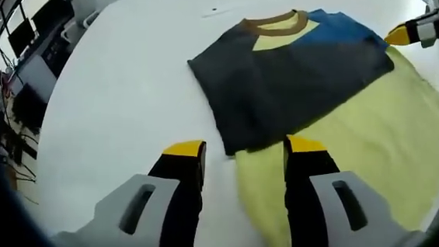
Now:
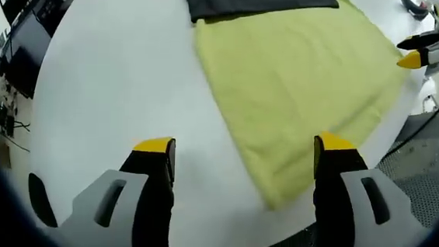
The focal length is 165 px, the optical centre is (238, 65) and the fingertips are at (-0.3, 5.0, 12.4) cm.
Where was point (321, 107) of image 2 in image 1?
out of view
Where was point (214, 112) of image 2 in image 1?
out of view
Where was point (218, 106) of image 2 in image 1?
out of view
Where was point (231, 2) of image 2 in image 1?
[281, 106]
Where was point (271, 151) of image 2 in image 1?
out of view
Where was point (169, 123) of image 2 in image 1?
out of view
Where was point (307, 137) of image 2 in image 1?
out of view
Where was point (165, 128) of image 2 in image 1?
out of view
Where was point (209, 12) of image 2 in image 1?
[252, 136]
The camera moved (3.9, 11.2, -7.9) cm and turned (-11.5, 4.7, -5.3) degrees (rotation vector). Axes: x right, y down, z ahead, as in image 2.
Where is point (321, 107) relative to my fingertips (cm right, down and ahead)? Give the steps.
In image 1: out of view, so can't triangulate
Estimated depth ~ 16.1 cm
Right of the camera ~ 9.1 cm
Down from the camera ~ 4.6 cm
From the fingertips = (right, down, depth) - fingertips = (9.1, 4.6, 16.1) - (-0.3, 5.0, 12.4) = (9.4, -0.4, 3.7) cm
Between the fingers? no
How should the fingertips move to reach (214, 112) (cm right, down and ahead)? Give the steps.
In image 1: out of view, so can't triangulate
Estimated depth ~ 15.7 cm
Right of the camera = (x - centre x) * depth / focal length = (214 - 238) * 15.7 / 165 = -2.3 cm
Down from the camera = (y - centre y) * depth / focal length = (112 - 65) * 15.7 / 165 = 4.5 cm
From the fingertips = (right, down, depth) - fingertips = (-2.3, 4.5, 15.7) - (-0.3, 5.0, 12.4) = (-2.0, -0.5, 3.3) cm
Between the fingers? no
